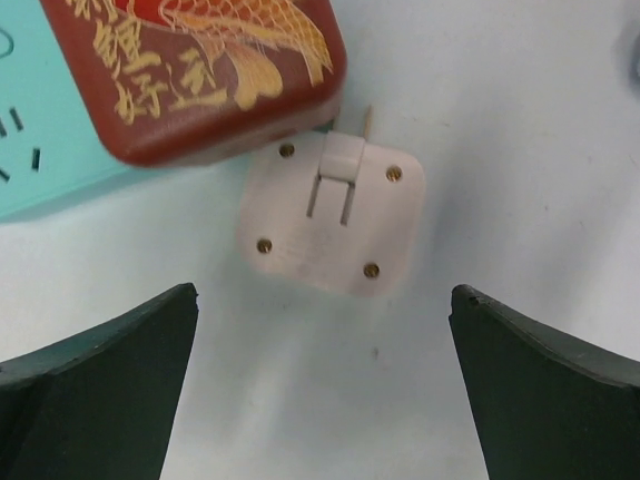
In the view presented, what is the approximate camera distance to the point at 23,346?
180 millimetres

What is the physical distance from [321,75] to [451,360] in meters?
0.119

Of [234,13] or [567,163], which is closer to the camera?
[234,13]

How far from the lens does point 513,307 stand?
0.169 metres

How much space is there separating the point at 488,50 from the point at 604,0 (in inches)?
1.99

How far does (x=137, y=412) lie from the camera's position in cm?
10.5

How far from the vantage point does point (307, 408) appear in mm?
172

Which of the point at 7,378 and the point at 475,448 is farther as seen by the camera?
the point at 475,448

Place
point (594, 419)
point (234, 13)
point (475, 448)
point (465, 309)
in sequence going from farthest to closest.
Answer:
point (475, 448) > point (465, 309) > point (234, 13) > point (594, 419)

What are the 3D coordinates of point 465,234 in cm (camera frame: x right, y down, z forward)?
(5.8, -0.2, 17.1)

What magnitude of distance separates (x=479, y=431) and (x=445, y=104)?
12.1 centimetres

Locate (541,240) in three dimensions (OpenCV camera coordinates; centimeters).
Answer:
(8.7, 0.0, 16.9)

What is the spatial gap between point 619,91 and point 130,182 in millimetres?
197

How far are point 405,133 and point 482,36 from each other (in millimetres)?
50

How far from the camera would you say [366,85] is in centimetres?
17.6

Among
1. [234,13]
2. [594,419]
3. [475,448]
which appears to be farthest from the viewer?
[475,448]

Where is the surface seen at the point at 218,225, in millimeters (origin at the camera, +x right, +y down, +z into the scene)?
(-41, -6, 177)

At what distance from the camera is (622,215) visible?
0.168 m

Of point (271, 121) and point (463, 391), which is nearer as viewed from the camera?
point (271, 121)

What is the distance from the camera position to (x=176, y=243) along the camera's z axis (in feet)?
0.584

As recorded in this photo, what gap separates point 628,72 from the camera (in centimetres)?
17.1

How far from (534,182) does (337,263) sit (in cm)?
8.5

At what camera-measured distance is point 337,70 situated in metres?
0.108
